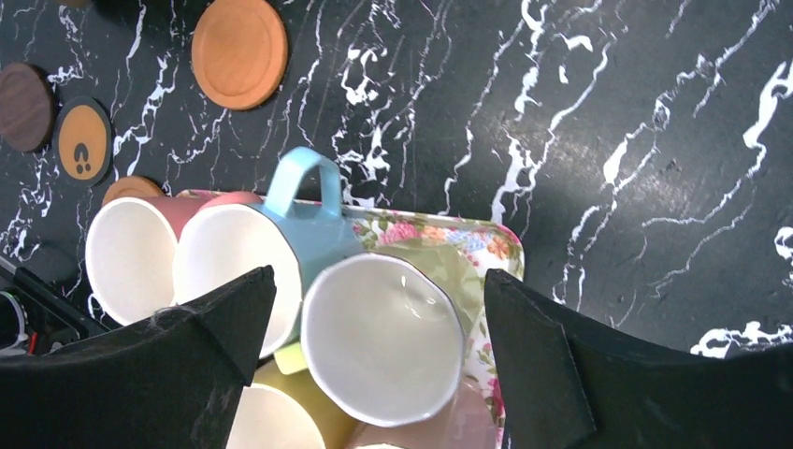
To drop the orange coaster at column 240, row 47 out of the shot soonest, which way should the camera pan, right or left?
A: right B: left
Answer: A
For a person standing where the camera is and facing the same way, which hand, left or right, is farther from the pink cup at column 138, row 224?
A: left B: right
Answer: B
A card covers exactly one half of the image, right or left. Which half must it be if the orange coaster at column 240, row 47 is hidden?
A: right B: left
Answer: B
